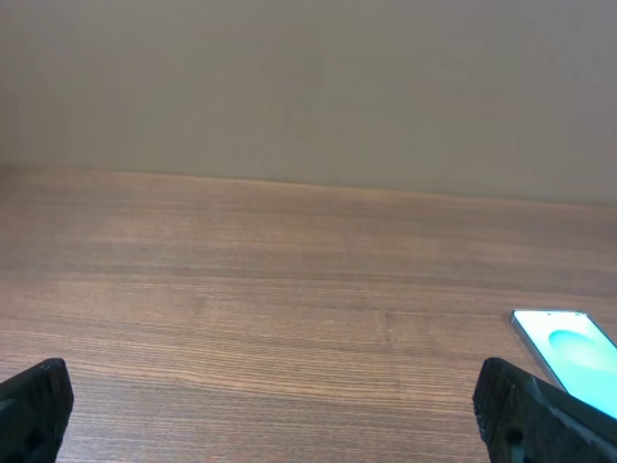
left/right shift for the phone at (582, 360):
24cm to the right
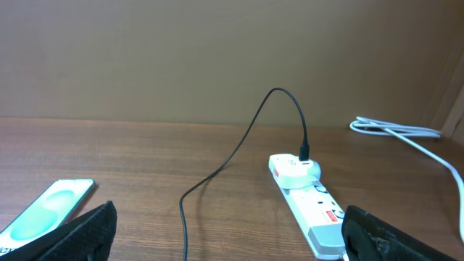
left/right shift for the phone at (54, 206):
26cm to the left
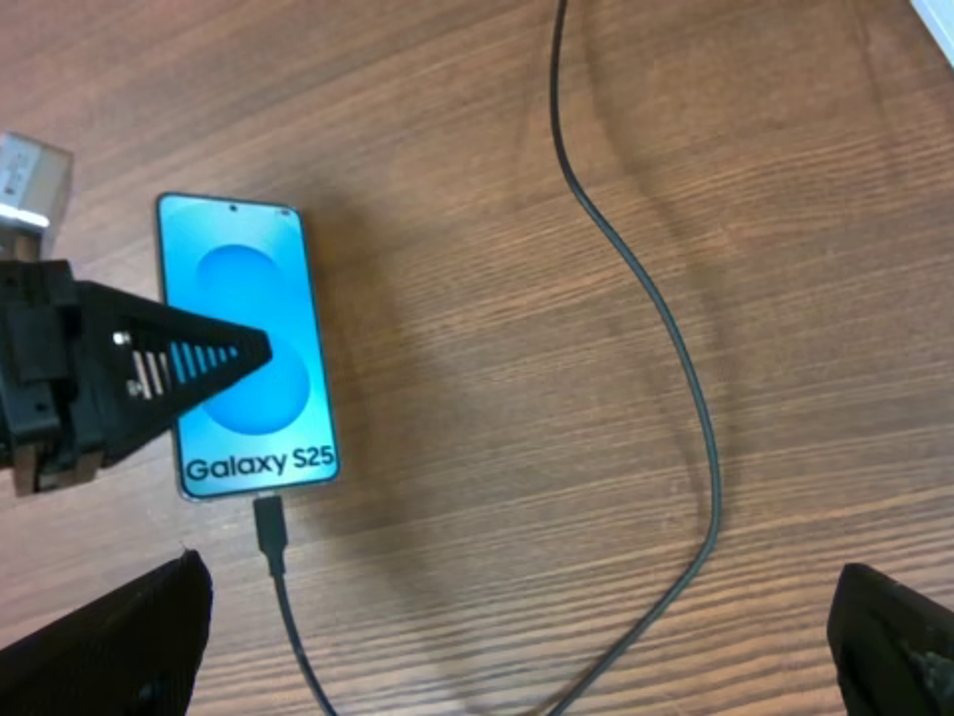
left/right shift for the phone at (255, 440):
12cm to the left
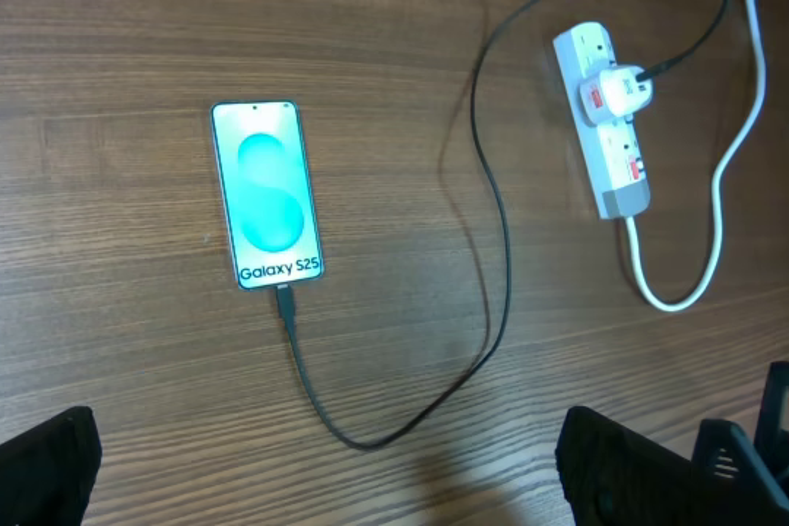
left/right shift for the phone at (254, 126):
6cm to the left
